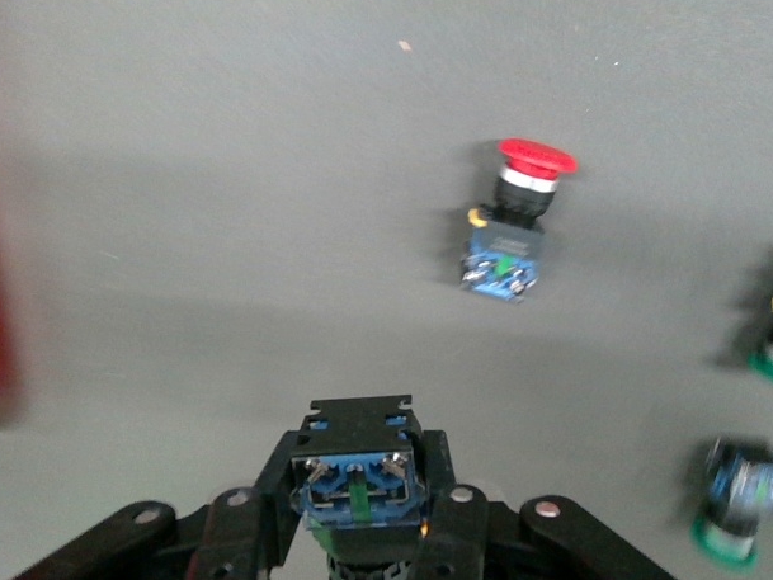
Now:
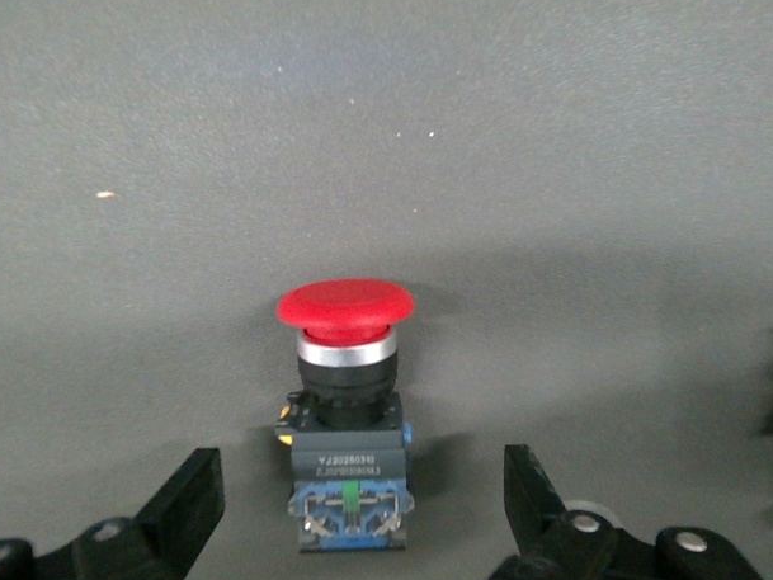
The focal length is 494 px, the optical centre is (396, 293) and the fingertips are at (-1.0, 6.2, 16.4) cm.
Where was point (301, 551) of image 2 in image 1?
[461, 288]
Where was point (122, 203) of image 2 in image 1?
[413, 55]
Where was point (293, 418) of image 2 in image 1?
[480, 214]
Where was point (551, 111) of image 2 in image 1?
[695, 68]
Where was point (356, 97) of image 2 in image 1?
[580, 25]
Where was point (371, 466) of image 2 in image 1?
[523, 250]
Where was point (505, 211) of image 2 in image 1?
[640, 125]
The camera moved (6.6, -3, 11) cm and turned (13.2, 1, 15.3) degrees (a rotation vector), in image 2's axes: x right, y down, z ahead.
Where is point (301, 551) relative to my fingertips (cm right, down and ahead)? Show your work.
Match in image 1: (461, 288)
Lens distortion: small
Corrected for the turn = (461, 288) rotated by (-13.2, -1, -15.3) degrees = (465, 386)
Shift in y = 386 − 551 = -165 px
Pixels from centre = 386 − 293 = 93 px
Depth = (focal length × move down − pixels from centre × move ahead) ÷ shift = (494 × (-3) − 93 × 11) ÷ (-165) = (-1482 − 1023) ÷ (-165) = -2505 ÷ (-165) = 15.2 cm
Right of the camera = (x − centre x) × depth ÷ focal length = (301 − 396) × 15.2 ÷ 494 = -2.9 cm
Down from the camera = (y − centre y) × depth ÷ focal length = (551 − 293) × 15.2 ÷ 494 = 7.9 cm
Offset = (right, down, depth) − fingertips = (-2.9, 7.9, 15.2) − (-1.0, 6.2, 16.4) = (-1.9, 1.7, -1.2) cm
Between the fingers? maybe
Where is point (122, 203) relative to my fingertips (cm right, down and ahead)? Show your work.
Match in image 1: (413, 55)
Lens distortion: small
Corrected for the turn = (413, 55) rotated by (-13.2, -1, -15.3) degrees = (359, 187)
Shift in x = 359 − 122 = 237 px
Pixels from centre = 359 − 396 = -37 px
Depth = (focal length × move right − pixels from centre × move ahead) ÷ shift = (494 × 6.6 − (-37) × 11) ÷ 237 = (3260.4 − (-407)) ÷ 237 = 3667.4 ÷ 237 = 15.5 cm
Right of the camera = (x − centre x) × depth ÷ focal length = (122 − 396) × 15.5 ÷ 494 = -8.6 cm
Down from the camera = (y − centre y) × depth ÷ focal length = (203 − 293) × 15.5 ÷ 494 = -2.8 cm
Offset = (right, down, depth) − fingertips = (-8.6, -2.8, 15.5) − (-1.0, 6.2, 16.4) = (-7.6, -9.0, -0.9) cm
Between the fingers? no
